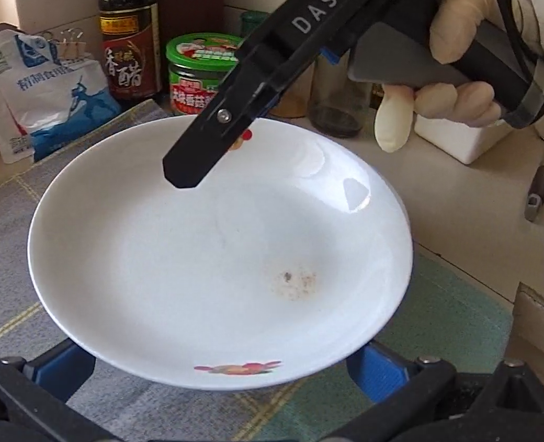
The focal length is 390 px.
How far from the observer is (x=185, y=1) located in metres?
0.40

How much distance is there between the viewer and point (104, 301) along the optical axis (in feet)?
0.46

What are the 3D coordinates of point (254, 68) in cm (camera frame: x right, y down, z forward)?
(-0.5, -5.0, 12.1)

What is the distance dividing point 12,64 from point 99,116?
11.5cm

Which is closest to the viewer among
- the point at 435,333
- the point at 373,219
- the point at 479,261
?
the point at 373,219

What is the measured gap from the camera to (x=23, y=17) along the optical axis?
336mm

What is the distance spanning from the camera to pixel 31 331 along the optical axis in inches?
7.98

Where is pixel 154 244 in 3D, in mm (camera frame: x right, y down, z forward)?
(-55, 11, 176)

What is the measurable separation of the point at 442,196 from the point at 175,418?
31.2cm

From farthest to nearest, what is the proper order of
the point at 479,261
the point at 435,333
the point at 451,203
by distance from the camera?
the point at 451,203 > the point at 479,261 > the point at 435,333

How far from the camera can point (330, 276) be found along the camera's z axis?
0.548ft

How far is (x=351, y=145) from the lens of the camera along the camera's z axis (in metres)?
0.41

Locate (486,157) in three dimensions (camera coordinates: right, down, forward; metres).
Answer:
(0.278, -0.083, 0.439)

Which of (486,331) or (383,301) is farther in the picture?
(486,331)

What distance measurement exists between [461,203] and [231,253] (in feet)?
0.91

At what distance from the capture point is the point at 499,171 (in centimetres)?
42.0

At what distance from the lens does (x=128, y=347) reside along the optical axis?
12.2cm

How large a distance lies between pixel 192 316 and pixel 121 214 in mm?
67

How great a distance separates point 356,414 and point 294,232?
0.11m

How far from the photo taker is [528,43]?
16.5 centimetres

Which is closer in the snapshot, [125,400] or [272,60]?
[272,60]

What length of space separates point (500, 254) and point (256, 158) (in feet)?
0.79

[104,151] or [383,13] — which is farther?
[104,151]
